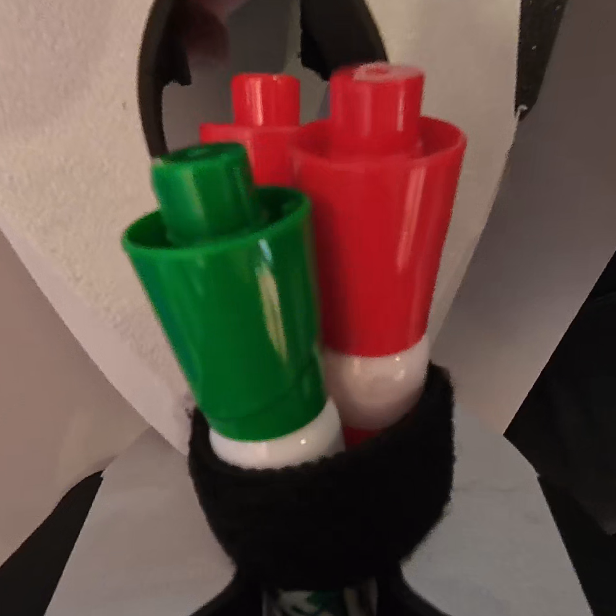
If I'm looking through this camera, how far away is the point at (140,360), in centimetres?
About 7.7 cm
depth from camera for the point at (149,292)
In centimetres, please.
About 5.1 cm
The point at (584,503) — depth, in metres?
About 0.378 m
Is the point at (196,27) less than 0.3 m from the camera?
Yes
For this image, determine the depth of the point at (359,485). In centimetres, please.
About 5.9 cm
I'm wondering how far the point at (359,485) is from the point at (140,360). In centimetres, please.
About 3.9 cm
